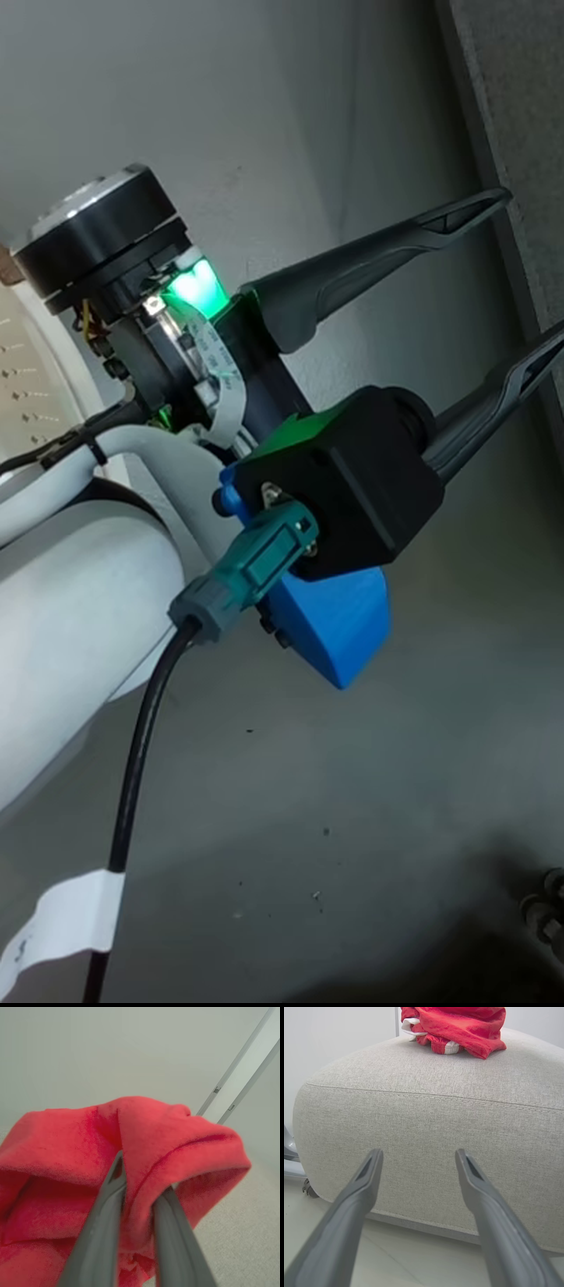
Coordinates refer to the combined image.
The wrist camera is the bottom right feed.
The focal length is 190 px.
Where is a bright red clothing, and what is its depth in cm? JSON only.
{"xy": [463, 1022], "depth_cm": 27.4}
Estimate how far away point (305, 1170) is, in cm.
34.0
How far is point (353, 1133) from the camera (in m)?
0.261
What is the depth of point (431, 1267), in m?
0.378
